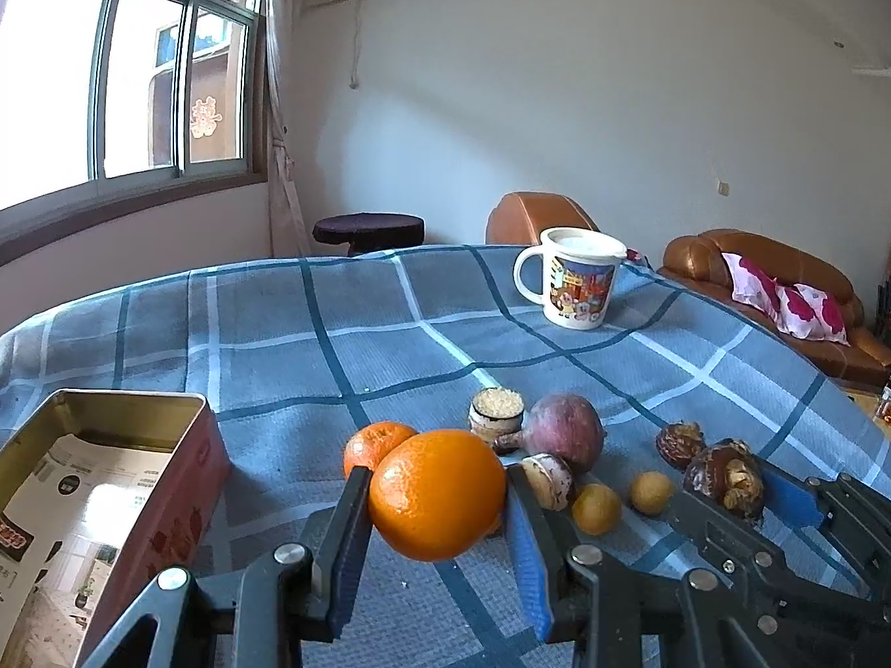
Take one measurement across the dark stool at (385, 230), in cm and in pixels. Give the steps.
True size ≈ 58.9 cm
Edge pixels: (314, 239), (424, 226)
Size in the image = √((424 − 314)² + (239 − 226)²) = 111 px
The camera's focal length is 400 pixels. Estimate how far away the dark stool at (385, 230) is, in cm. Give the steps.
Depth = focal length × true size / size in the image = 400 × 58.9 / 111 = 212.3 cm
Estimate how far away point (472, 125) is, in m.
2.137
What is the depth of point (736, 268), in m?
1.792
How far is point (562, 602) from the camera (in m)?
0.068
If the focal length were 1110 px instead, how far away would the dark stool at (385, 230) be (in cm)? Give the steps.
Depth = focal length × true size / size in the image = 1110 × 58.9 / 111 = 589.0 cm
